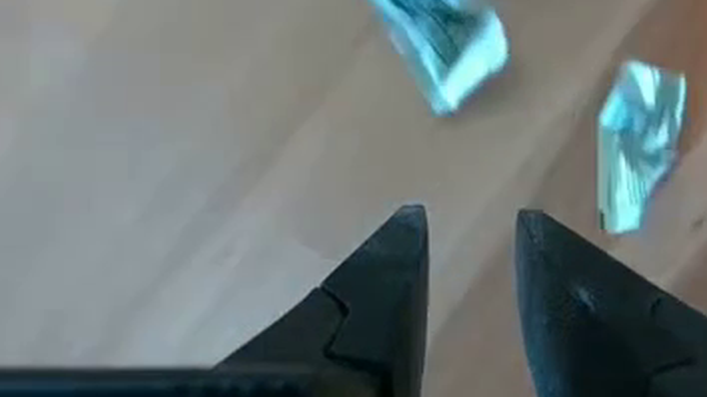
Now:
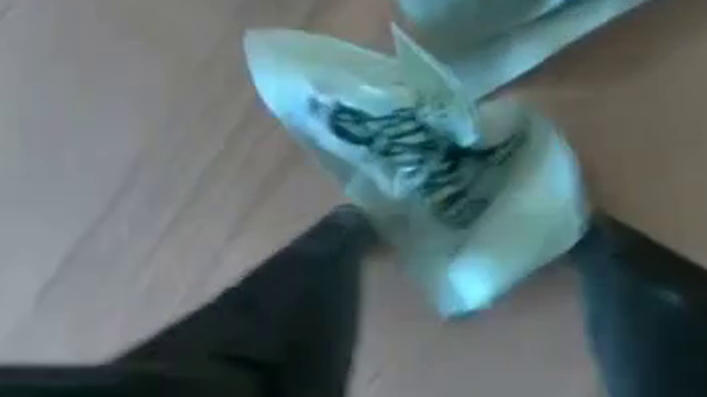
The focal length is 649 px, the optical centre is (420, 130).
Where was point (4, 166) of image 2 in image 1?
[218, 25]
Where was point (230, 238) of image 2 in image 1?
[335, 66]
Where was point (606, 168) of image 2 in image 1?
[526, 29]
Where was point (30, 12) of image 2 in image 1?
out of view
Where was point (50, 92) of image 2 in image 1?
out of view
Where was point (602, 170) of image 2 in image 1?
[525, 30]
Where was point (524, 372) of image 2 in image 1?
[489, 145]
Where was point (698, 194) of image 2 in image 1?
[572, 43]
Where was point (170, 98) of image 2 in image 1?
out of view
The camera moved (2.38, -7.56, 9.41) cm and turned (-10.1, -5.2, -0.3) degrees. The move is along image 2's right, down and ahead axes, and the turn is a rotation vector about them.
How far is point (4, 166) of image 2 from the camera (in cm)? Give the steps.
Match in image 1: (218, 25)
Lens distortion: small
Without the rotation = (218, 25) rotated by (10.1, 5.2, 0.3) degrees = (274, -94)
Shift in x = 274 - 4 = 270 px
Pixels from centre = 274 - 420 = -146 px
Depth = (focal length · move right - pixels from centre · move ahead) / shift = (649 · 2.38 - (-146) · 9.41) / 270 = (1544.62 - (-1373.86)) / 270 = 2918.48 / 270 = 10.8 cm
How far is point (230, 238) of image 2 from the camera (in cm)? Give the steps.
Match in image 1: (335, 66)
Lens distortion: small
Without the rotation = (335, 66) rotated by (10.1, 5.2, 0.3) degrees = (393, -52)
Shift in y = -52 - 238 = -290 px
Pixels from centre = -52 - 130 = -182 px
Depth = (focal length · move down - pixels from centre · move ahead) / shift = (649 · (-7.56) - (-182) · 9.41) / (-290) = (-4906.44 - (-1712.62)) / (-290) = -3193.82 / (-290) = 11.0 cm
